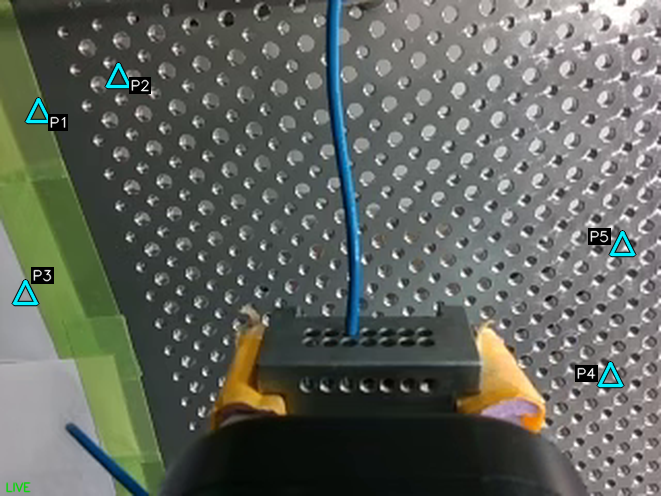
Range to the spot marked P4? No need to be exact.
406 millimeters

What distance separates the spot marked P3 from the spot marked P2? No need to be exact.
154 millimeters

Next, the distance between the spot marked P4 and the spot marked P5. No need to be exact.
93 millimeters

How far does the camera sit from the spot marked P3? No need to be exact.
407 millimeters

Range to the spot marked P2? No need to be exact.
359 millimeters

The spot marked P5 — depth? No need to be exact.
376 millimeters

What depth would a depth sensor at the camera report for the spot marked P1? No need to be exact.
368 millimeters

